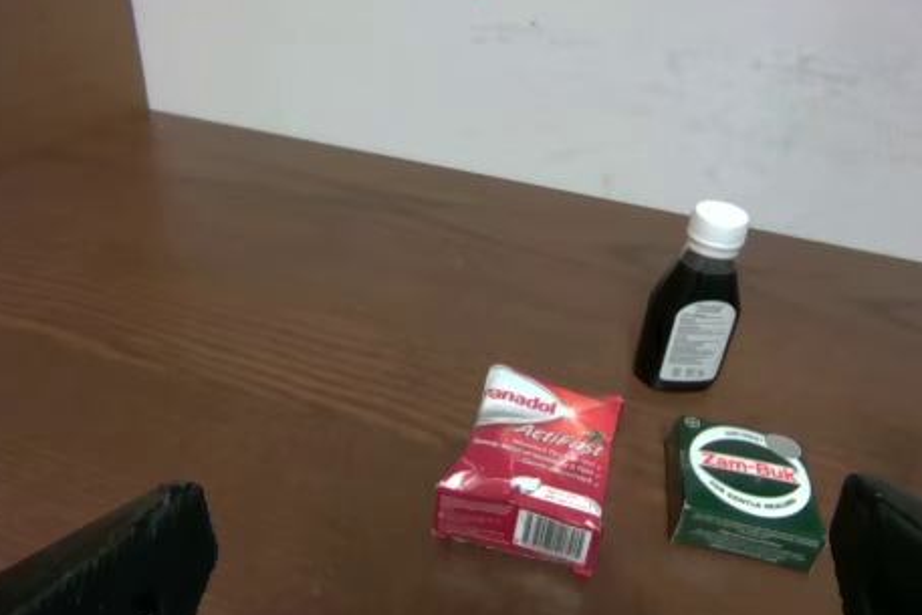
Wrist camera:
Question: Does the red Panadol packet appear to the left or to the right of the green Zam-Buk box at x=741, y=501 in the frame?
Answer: Left

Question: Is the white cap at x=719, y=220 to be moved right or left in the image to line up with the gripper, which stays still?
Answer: Left

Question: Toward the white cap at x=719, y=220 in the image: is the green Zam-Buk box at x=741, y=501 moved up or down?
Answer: Up

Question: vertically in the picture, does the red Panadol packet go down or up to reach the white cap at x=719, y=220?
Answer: Up

